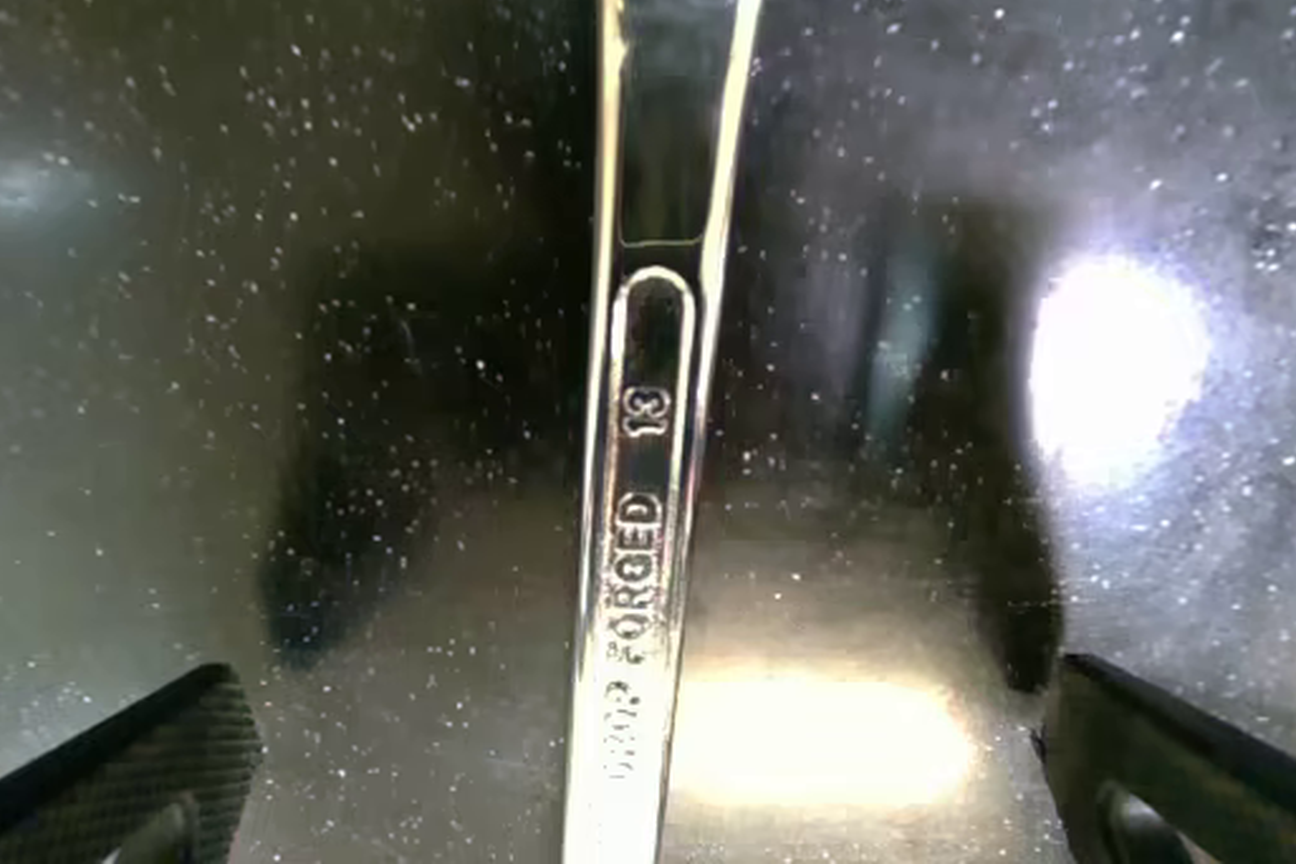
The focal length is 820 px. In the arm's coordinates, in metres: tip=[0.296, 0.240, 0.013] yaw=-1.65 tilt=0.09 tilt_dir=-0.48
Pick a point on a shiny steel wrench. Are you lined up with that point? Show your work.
Shiny steel wrench: at (680, 1)
Spot straight below the gripper: (631, 690)
Offset right in the picture: about 0.005 m
Offset up in the picture: about 0.077 m
Picture right, in the arm's axes = (cos(yaw), sin(yaw)) = (cos(-1.65), sin(-1.65)) = (-0.079, -0.997)
Picture up, in the arm's axes = (-sin(yaw), cos(yaw)) = (0.997, -0.079)
Move = offset right * picture right + offset up * picture up = 0.005 * (-0.079, -0.997) + 0.077 * (0.997, -0.079) = (0.076, -0.011) m
Goal = tip + move = (0.296, 0.240) + (0.076, -0.011) = (0.372, 0.229) m
Length of the move = sqrt(0.076^2 + (-0.011)^2) = 0.077 m
Lined up (within 0.02 m)? 0.077 >= 0.02, so no
